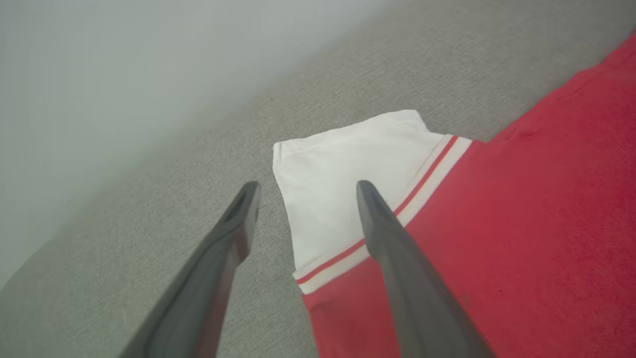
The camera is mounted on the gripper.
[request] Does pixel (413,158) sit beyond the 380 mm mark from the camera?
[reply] No.
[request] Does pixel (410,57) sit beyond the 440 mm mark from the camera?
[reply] No.
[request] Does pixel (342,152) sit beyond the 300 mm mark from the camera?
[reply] No.
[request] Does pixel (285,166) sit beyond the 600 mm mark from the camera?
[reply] No.
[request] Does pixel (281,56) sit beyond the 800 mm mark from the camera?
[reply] No.
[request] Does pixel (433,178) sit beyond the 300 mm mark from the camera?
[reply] No.
